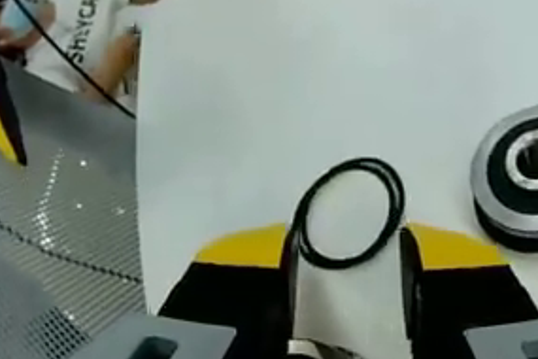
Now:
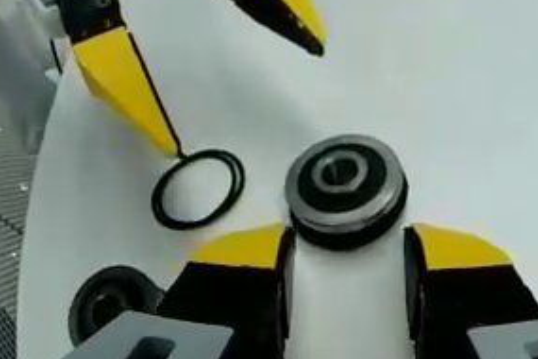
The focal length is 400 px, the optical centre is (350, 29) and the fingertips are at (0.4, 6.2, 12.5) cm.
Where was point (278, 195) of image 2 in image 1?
[453, 198]
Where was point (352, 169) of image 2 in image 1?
out of view
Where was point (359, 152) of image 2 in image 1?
out of view
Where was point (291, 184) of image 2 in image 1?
[479, 181]
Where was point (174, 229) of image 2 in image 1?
[336, 269]
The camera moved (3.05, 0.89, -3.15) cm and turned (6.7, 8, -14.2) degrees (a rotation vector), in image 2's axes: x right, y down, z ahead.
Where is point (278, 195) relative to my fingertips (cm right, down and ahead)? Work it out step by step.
In image 1: (453, 198)
Lens distortion: large, but it mostly cancels out here
With the camera's turn undone = (453, 198) rotated by (-6.7, -8, 14.2) degrees = (348, 266)
Disparity in y = 266 − 195 = 71 px
Pixels from centre = 266 − 29 = 237 px
Depth = (focal length × move down − pixels from centre × move ahead) ÷ disparity = (400 × 0.89 − 237 × (-3.15)) ÷ 71 = (356 − (-746.55)) ÷ 71 = 1102.55 ÷ 71 = 15.5 cm
Right of the camera ≈ -3.0 cm
Down from the camera ≈ 6.9 cm
Offset = (right, down, depth) − fingertips = (-3.0, 6.9, 15.5) − (0.4, 6.2, 12.5) = (-3.4, 0.7, 3.0) cm
Between the fingers? no
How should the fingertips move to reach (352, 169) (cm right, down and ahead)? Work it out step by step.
In image 1: out of view, so can't triangulate
Estimated depth ≈ 13.5 cm
Right of the camera ≈ 0.1 cm
Down from the camera ≈ 4.9 cm
Offset = (right, down, depth) − fingertips = (0.1, 4.9, 13.5) − (0.4, 6.2, 12.5) = (-0.3, -1.3, 1.0) cm
Between the fingers? maybe
